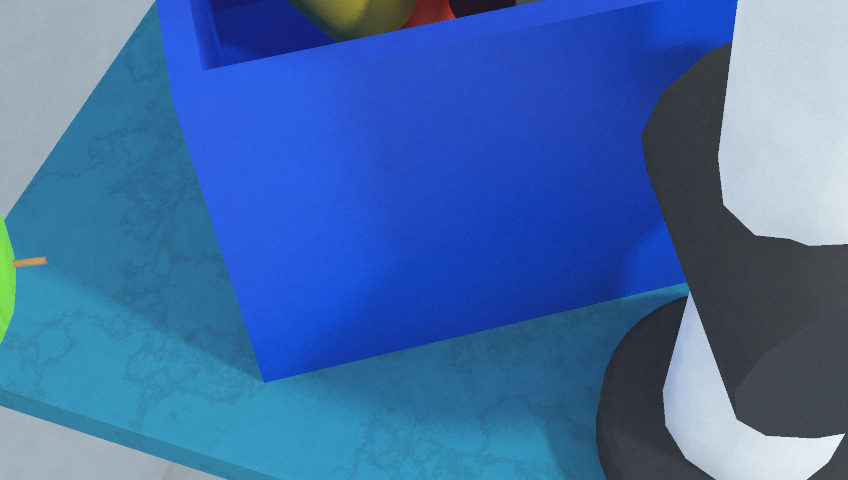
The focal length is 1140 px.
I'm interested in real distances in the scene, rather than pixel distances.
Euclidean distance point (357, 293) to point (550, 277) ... 104 millimetres
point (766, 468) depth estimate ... 505 millimetres
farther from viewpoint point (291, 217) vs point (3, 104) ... Point (3, 104)
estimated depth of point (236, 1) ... 769 millimetres
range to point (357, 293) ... 562 millimetres
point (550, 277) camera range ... 594 millimetres
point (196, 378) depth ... 611 millimetres
